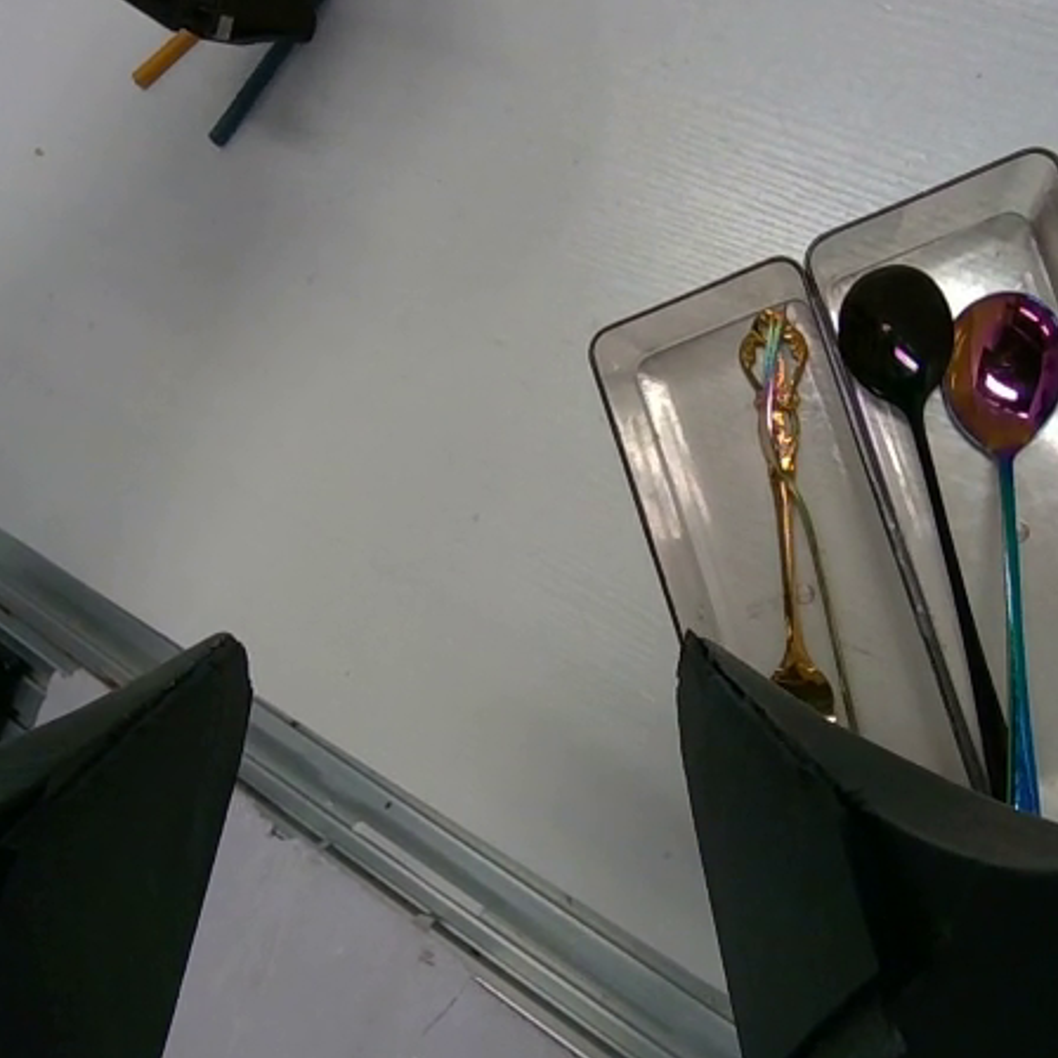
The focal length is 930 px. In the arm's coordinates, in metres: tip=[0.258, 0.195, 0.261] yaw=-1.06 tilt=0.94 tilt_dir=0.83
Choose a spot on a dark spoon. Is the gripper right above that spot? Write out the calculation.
Dark spoon: pixel (905, 341)
Spot straight below the gripper: (727, 588)
Offset right in the image ≈ 0.067 m
Offset up in the image ≈ 0.092 m
Image right, in the arm's axes = (cos(yaw), sin(yaw)) = (cos(-1.06), sin(-1.06)) = (0.489, -0.872)
Image up, in the arm's axes = (-sin(yaw), cos(yaw)) = (0.872, 0.489)
Move = offset right × image right + offset up × image up = 0.067 × (0.489, -0.872) + 0.092 × (0.872, 0.489) = (0.113, -0.013) m
Target = tip + move = (0.258, 0.195) + (0.113, -0.013) = (0.371, 0.182) m
Distance to move = √(0.113² + (-0.013)²) = 0.114 m
Lined up (within 0.02 m)? 0.114 ≥ 0.02, so no
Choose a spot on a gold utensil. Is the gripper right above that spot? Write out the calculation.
Gold utensil: pixel (780, 504)
Spot straight below the gripper: (727, 588)
Offset right in the image ≈ 0.021 m
Offset up in the image ≈ 0.034 m
Image right, in the arm's axes = (cos(yaw), sin(yaw)) = (cos(-1.06), sin(-1.06)) = (0.489, -0.872)
Image up, in the arm's axes = (-sin(yaw), cos(yaw)) = (0.872, 0.489)
Move = offset right × image right + offset up × image up = 0.021 × (0.489, -0.872) + 0.034 × (0.872, 0.489) = (0.040, -0.002) m
Target = tip + move = (0.258, 0.195) + (0.040, -0.002) = (0.298, 0.193) m
Distance to move = √(0.040² + (-0.002)²) = 0.040 m
Lined up (within 0.02 m)? 0.040 ≥ 0.02, so no
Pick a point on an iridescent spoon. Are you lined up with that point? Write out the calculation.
Iridescent spoon: pixel (1002, 374)
Spot straight below the gripper: (727, 588)
Offset right in the image ≈ 0.098 m
Offset up in the image ≈ 0.078 m
Image right, in the arm's axes = (cos(yaw), sin(yaw)) = (cos(-1.06), sin(-1.06)) = (0.489, -0.872)
Image up, in the arm's axes = (-sin(yaw), cos(yaw)) = (0.872, 0.489)
Move = offset right × image right + offset up × image up = 0.098 × (0.489, -0.872) + 0.078 × (0.872, 0.489) = (0.116, -0.047) m
Target = tip + move = (0.258, 0.195) + (0.116, -0.047) = (0.374, 0.148) m
Distance to move = √(0.116² + (-0.047)²) = 0.125 m
Lined up (within 0.02 m)? 0.125 ≥ 0.02, so no
